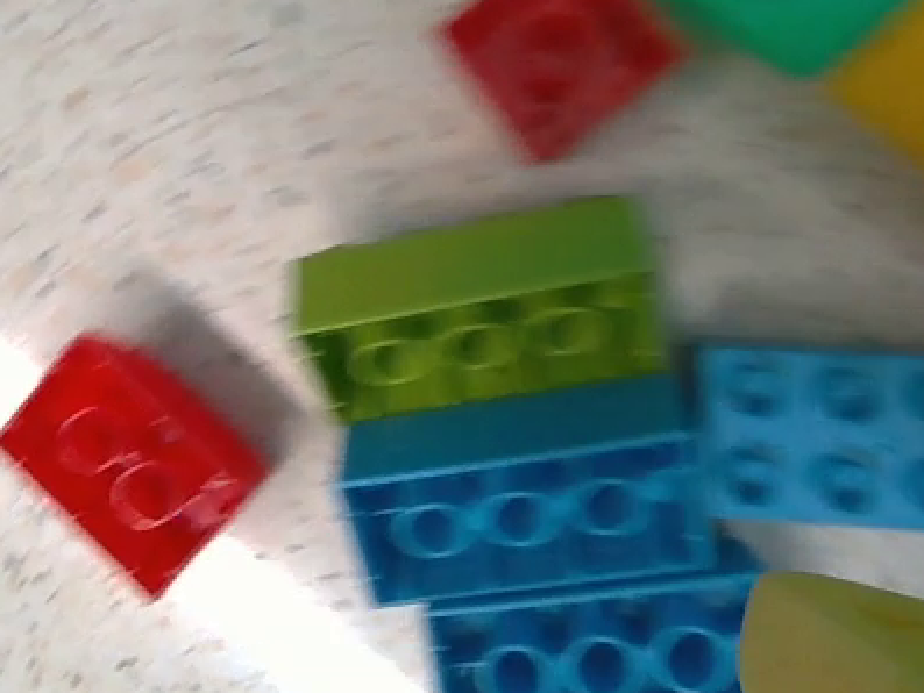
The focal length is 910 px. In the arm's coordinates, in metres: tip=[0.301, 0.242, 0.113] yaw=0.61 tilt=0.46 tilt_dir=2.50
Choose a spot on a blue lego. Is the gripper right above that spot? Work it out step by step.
Blue lego: pixel (820, 436)
Spot straight below the gripper: (408, 462)
Error right in the picture: about 0.073 m
Error up in the picture: about 0.004 m
Picture right, in the arm's axes = (cos(yaw), sin(yaw)) = (cos(0.61), sin(0.61)) = (0.820, 0.573)
Picture up, in the arm's axes = (-sin(yaw), cos(yaw)) = (-0.573, 0.820)
Move = error right * picture right + error up * picture up = 0.073 * (0.820, 0.573) + 0.004 * (-0.573, 0.820) = (0.058, 0.045) m
New position = tip + move = (0.301, 0.242) + (0.058, 0.045) = (0.359, 0.287) m
Length of the move = sqrt(0.058^2 + 0.045^2) = 0.073 m
Lined up (within 0.02 m)? 0.073 >= 0.02, so no
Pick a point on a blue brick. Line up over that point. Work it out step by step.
Blue brick: pixel (622, 666)
Spot straight below the gripper: (408, 462)
Error right in the picture: about 0.040 m
Error up in the picture: about -0.041 m
Picture right, in the arm's axes = (cos(yaw), sin(yaw)) = (cos(0.61), sin(0.61)) = (0.820, 0.573)
Picture up, in the arm's axes = (-sin(yaw), cos(yaw)) = (-0.573, 0.820)
Move = error right * picture right + error up * picture up = 0.040 * (0.820, 0.573) + (-0.041) * (-0.573, 0.820) = (0.056, -0.011) m
New position = tip + move = (0.301, 0.242) + (0.056, -0.011) = (0.357, 0.231) m
Length of the move = sqrt(0.056^2 + (-0.011)^2) = 0.057 m
Lined up before moving (within 0.02 m)? 0.057 >= 0.02, so no
